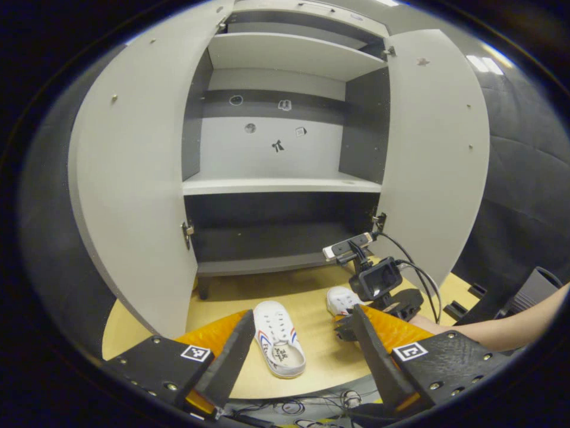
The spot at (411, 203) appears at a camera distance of 13 in.
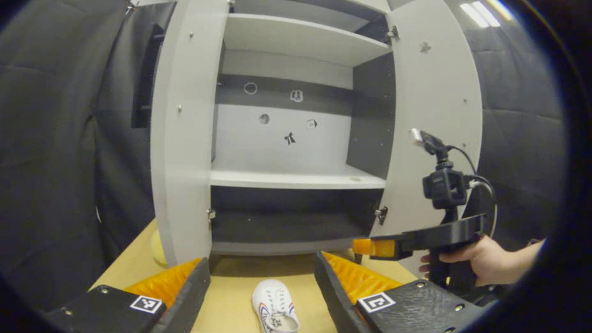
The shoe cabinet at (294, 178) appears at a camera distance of 19 in.
